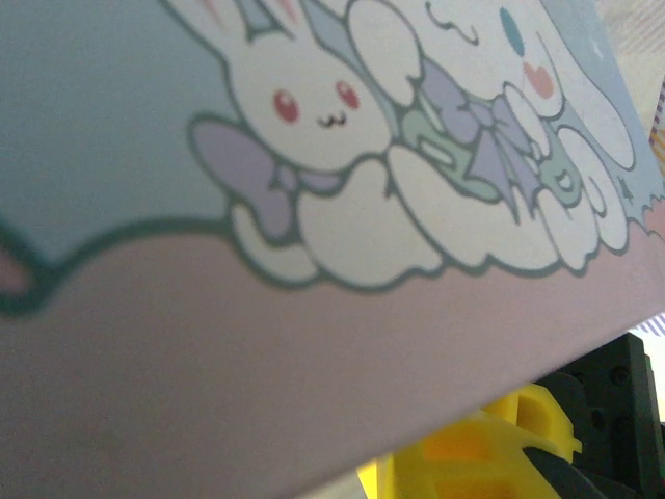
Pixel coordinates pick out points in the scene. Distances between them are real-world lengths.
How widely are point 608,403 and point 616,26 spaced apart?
12.75 inches

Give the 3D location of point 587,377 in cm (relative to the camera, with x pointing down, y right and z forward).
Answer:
(4.4, 9.0, 13.9)

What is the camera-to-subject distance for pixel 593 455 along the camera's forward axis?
0.400 feet

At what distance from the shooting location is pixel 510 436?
0.066 meters

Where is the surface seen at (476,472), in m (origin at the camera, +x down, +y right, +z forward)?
(0.032, 0.021, 0.058)

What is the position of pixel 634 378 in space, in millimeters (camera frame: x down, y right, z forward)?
(41, 99, 130)

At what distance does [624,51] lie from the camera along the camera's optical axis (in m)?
0.340

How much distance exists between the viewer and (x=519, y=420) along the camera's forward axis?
0.125 m

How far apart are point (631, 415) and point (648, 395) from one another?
13mm

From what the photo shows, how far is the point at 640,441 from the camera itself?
124 millimetres

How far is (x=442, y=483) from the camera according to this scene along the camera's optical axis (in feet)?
0.186

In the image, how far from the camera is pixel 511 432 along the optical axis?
6.7cm

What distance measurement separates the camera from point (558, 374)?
127mm

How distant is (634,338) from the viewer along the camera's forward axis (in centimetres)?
14.1
